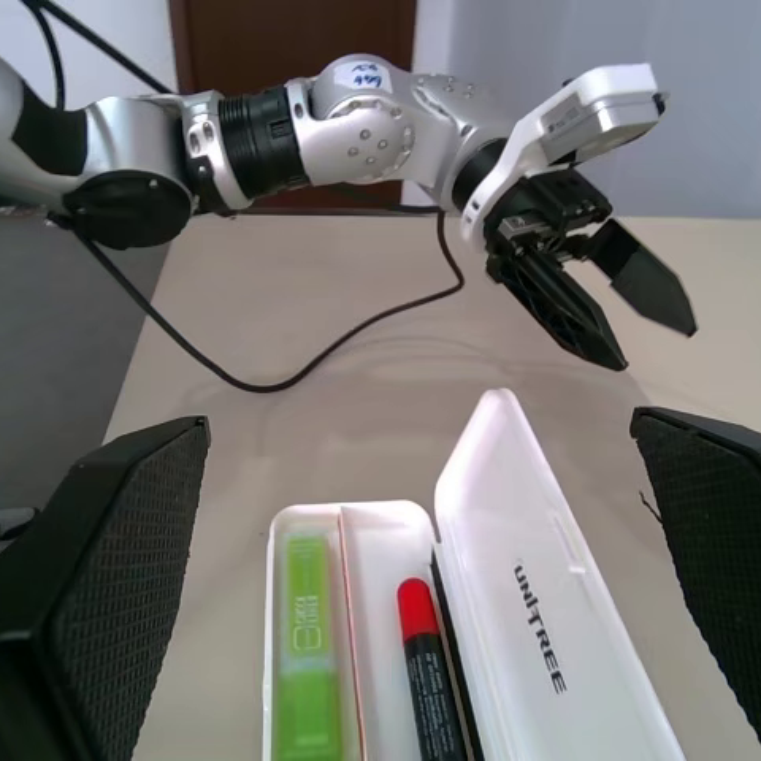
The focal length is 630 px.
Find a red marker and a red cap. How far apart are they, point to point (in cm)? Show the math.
Red marker: pixel (436, 720), depth ≈ 24.4 cm
Red cap: pixel (413, 595), depth ≈ 28.8 cm
Gap across the image ≈ 3.5 cm
Depth gap = 28.8 - 24.4 = 4.4 cm
Total distance = sqrt(gap across the image^2 + depth gap^2) = sqrt(3.5^2 + 4.4^2) = 5.6 cm
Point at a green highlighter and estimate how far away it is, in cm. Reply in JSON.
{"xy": [306, 693], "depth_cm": 25.8}
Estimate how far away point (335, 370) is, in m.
0.454
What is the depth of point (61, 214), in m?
0.327
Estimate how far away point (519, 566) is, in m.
0.251
